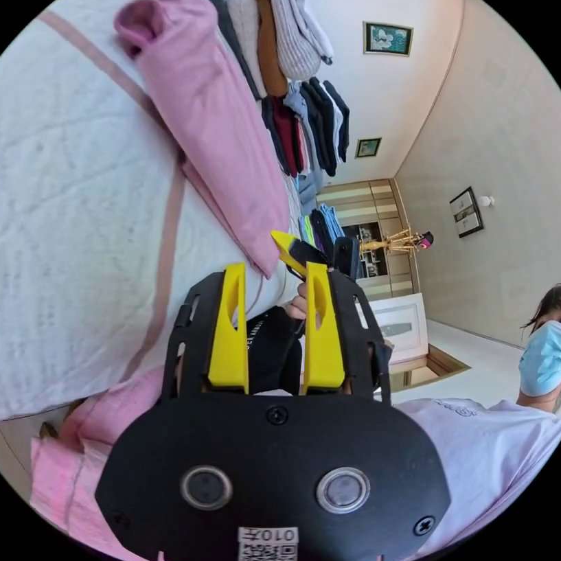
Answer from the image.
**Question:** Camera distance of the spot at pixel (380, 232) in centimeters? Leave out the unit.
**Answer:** 415.5

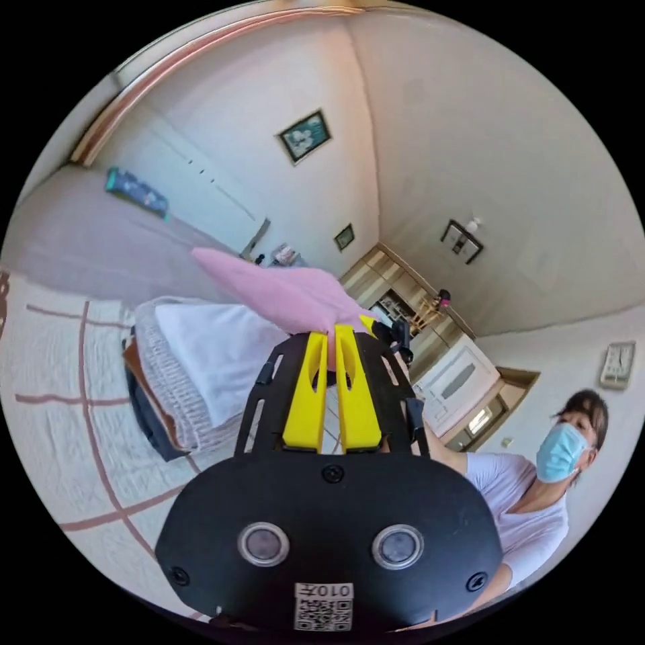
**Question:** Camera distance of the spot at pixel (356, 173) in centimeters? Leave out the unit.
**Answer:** 207.2

